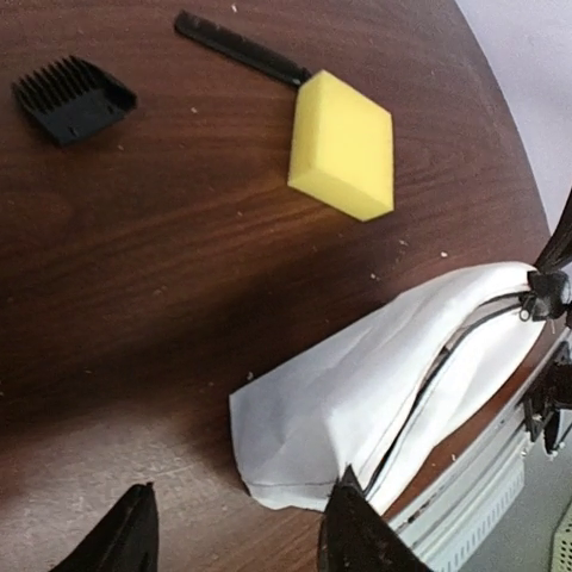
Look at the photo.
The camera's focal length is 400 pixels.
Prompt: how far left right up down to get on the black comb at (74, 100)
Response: left 0.090 m, then up 0.106 m

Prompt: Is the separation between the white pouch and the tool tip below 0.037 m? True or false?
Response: false

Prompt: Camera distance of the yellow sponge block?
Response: 0.235 m

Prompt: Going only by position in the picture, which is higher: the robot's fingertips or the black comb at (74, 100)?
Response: the black comb at (74, 100)

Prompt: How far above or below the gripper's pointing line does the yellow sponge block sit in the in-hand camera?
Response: up 0.067 m

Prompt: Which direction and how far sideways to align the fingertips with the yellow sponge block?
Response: right 0.060 m

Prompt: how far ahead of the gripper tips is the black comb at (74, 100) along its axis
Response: 0.145 m

